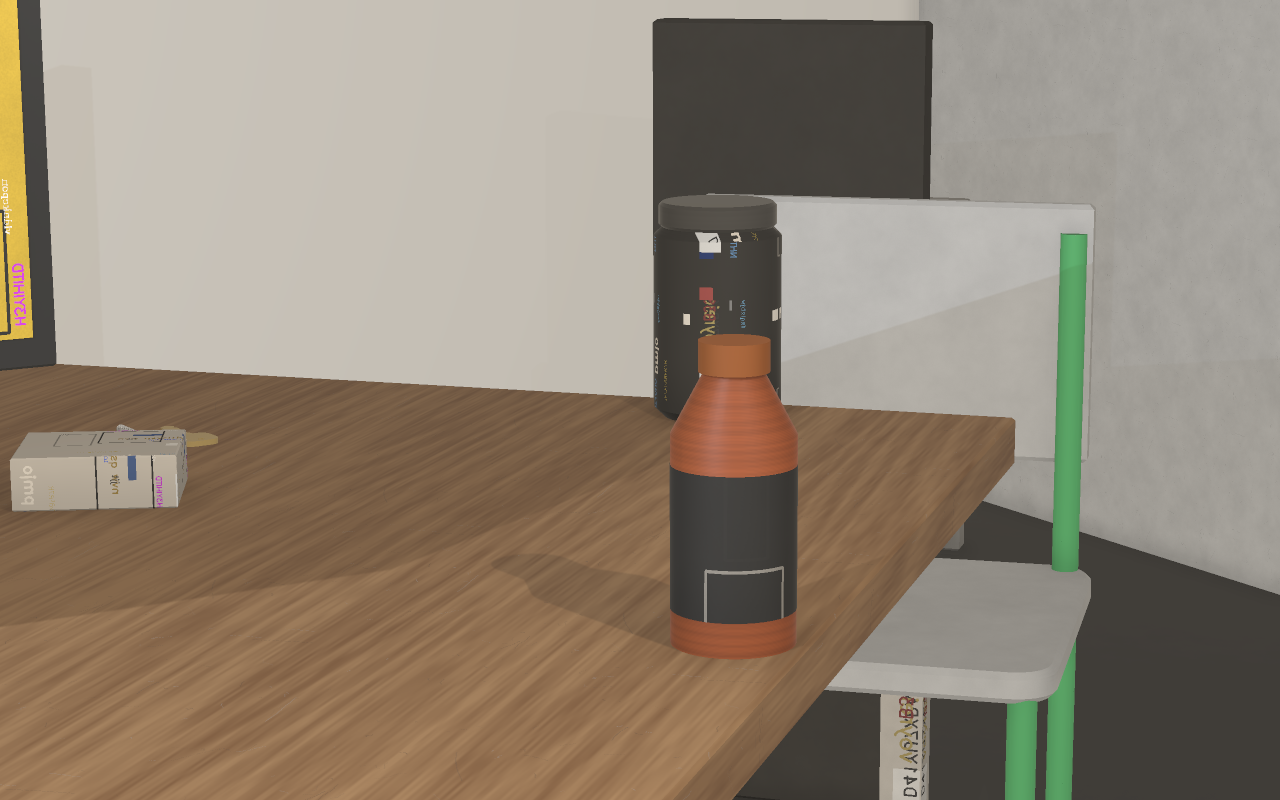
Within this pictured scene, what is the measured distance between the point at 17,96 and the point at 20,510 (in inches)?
15.89

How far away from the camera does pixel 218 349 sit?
14.869 ft

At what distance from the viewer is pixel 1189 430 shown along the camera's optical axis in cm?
459.5

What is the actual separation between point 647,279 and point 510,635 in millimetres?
3847

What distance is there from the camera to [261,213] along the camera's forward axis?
4.53 metres

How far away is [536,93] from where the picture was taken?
15.626 feet

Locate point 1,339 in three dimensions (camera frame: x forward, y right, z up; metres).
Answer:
(0.996, -0.243, 0.023)

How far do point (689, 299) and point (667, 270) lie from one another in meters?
0.02

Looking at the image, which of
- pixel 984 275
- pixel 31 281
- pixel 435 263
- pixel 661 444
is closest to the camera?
pixel 31 281

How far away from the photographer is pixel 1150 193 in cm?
462.3

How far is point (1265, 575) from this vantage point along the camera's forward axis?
14.649 ft

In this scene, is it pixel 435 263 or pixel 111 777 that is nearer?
pixel 111 777

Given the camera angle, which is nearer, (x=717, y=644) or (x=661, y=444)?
(x=717, y=644)

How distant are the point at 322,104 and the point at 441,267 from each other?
0.38 meters

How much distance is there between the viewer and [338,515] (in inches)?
52.38

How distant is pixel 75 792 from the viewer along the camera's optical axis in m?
0.92

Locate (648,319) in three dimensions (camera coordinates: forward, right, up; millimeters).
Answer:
(4961, 16, 152)
